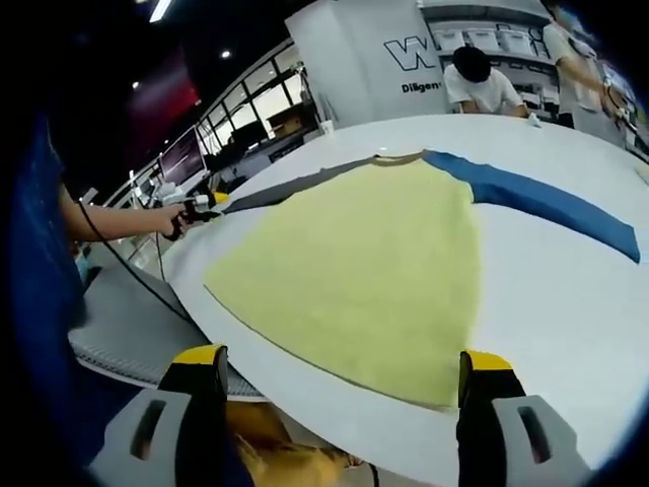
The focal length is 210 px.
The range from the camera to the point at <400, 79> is 190cm.
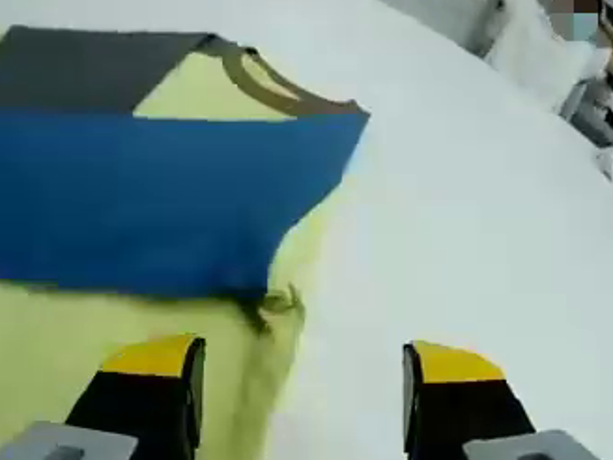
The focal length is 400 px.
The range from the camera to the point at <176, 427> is 7cm.
